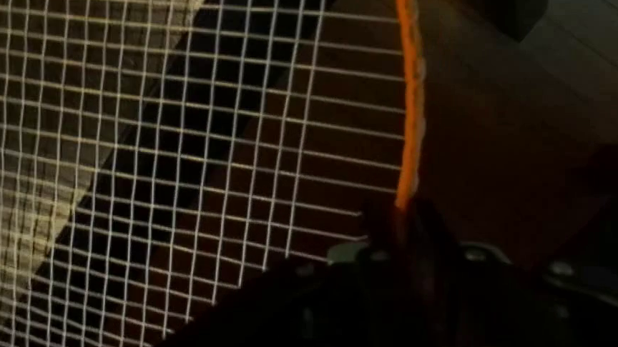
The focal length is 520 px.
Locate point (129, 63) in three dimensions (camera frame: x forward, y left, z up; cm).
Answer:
(22.1, 7.6, 4.6)

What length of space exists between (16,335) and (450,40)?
806 millimetres

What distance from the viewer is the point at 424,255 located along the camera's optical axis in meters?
0.144

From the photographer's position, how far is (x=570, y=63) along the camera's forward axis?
827mm

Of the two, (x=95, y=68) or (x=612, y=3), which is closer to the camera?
(x=95, y=68)

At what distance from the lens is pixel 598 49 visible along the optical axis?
81.1 centimetres

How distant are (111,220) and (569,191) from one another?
0.786 meters

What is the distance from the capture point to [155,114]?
220mm

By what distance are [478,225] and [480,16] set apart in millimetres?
352

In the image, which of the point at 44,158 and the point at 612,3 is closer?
the point at 44,158

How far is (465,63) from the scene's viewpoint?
0.888 meters

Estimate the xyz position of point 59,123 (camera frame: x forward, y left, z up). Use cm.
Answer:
(23.9, 11.4, 2.3)

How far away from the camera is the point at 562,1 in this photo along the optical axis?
2.707 ft

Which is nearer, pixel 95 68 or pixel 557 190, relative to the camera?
pixel 95 68

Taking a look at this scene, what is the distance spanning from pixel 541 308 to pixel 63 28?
0.723 feet

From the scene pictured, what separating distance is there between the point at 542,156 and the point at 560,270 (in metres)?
0.798

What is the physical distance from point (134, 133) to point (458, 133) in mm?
752

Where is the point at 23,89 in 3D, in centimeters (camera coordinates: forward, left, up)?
(24.3, 13.2, 3.9)

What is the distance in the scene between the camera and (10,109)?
0.250m

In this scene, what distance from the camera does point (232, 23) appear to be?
0.661ft

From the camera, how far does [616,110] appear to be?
0.805 metres
